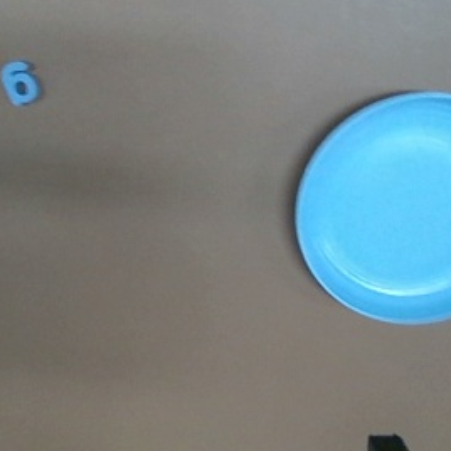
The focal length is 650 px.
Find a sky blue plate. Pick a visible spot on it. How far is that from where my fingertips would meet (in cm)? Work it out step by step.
Where the fingertips would meet: at (177, 446), depth ≈ 16.4 cm
Sky blue plate: at (419, 207), depth ≈ 54.2 cm
Forward = object depth - fingertip depth = 54.2 - 16.4 = 37.8 cm
Right of the fingertips ≈ 17.7 cm
Down from the fingertips ≈ -6.1 cm
Total distance = √(forward² + right² + down²) = √(37.8² + 17.7² + (-6.1)²) = 42.2 cm
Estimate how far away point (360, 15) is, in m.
0.500
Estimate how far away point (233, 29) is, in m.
0.506
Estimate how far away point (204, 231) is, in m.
0.561
